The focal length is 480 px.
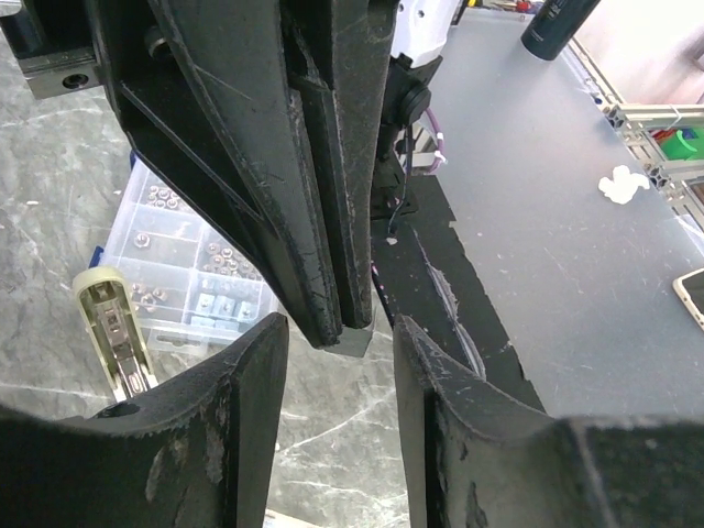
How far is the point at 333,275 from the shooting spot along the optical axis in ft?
0.38

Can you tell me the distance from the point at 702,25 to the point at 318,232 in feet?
7.11

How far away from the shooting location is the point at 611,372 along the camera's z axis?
503mm

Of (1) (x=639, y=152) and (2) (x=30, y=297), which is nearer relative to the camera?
(2) (x=30, y=297)

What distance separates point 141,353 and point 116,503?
30.6 cm

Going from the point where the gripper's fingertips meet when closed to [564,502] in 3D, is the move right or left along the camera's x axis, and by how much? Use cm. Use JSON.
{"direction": "right", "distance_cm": 2.2}

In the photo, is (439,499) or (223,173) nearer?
(439,499)

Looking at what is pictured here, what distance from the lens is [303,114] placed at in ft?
0.31

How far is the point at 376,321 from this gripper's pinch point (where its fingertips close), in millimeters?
304

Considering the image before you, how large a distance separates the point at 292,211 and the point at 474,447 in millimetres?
60

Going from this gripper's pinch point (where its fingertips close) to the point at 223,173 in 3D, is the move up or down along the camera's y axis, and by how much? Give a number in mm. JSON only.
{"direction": "up", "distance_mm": 39}

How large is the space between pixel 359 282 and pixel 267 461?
2.24 inches

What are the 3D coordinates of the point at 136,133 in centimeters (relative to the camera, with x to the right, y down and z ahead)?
(-5.4, -3.2, 11.9)

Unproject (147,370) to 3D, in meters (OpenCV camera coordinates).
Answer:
(-0.149, 0.078, 0.348)

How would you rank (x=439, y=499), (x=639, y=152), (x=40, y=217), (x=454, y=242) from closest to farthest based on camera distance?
(x=439, y=499) < (x=40, y=217) < (x=454, y=242) < (x=639, y=152)

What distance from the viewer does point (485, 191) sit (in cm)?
58.1

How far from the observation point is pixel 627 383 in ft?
1.65

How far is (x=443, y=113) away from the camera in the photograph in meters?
0.63

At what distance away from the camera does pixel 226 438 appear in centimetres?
8.9

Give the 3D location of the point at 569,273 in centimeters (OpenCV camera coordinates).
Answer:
(25.8, 1.1, 55.7)

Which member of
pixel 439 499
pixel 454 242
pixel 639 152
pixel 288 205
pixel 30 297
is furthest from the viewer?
pixel 639 152

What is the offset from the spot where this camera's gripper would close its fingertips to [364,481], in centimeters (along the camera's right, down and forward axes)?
(1.4, 15.5, 22.8)

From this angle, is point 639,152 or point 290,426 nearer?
point 290,426

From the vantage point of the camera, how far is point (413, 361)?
107mm

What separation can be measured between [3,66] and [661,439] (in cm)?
60.3

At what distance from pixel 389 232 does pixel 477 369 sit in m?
0.16

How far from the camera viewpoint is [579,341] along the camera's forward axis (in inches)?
20.09
